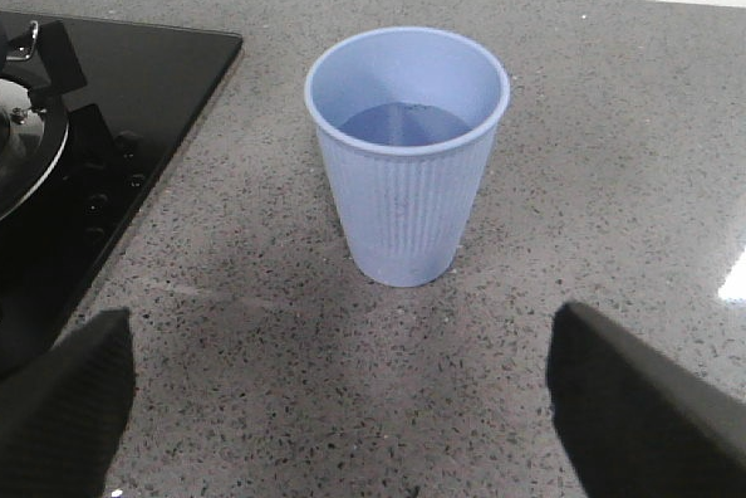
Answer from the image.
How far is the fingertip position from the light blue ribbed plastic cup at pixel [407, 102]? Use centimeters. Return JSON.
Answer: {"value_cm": 18.3}
